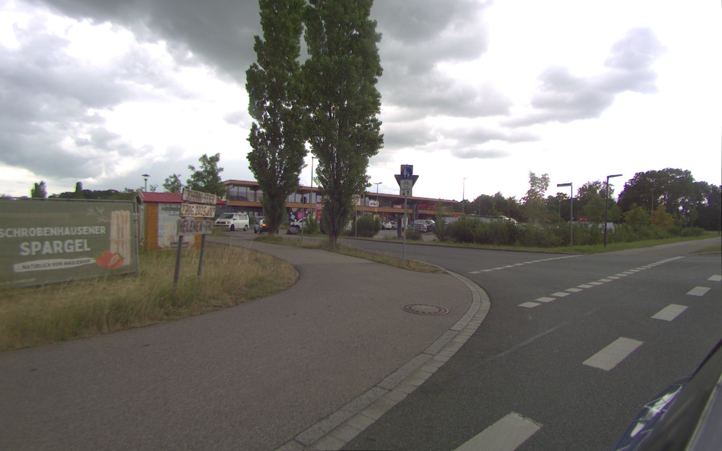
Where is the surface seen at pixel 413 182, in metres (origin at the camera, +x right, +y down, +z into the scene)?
(1.88, -1.24, 12.37)

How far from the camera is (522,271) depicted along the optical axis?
1078 cm

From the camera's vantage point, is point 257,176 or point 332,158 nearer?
point 332,158

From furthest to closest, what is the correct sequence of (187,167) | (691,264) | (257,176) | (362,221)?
(187,167) → (362,221) → (257,176) → (691,264)

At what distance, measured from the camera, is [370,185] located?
17.7 meters

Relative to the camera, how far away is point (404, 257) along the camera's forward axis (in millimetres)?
14076

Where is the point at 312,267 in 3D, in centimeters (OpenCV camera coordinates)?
(-122, 126, 1047)

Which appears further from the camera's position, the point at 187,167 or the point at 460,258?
the point at 187,167

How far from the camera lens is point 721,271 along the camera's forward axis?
10927 mm

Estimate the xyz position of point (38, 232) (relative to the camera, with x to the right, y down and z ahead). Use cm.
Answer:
(-680, 22, 800)

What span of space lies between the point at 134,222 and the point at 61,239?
1630 mm

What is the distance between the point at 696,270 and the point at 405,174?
896 centimetres

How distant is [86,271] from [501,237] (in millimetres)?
22588

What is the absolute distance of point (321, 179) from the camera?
56.4 feet

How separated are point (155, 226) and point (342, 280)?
10047 mm

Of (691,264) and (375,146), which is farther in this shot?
(375,146)

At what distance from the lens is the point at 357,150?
56.7 ft

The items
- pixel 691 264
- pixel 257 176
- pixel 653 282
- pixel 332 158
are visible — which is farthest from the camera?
pixel 257 176

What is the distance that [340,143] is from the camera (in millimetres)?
16712

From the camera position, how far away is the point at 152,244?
1485 cm

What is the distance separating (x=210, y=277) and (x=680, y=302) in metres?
8.81

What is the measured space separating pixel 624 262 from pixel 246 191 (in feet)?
233

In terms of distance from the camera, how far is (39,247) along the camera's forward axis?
8.01 m
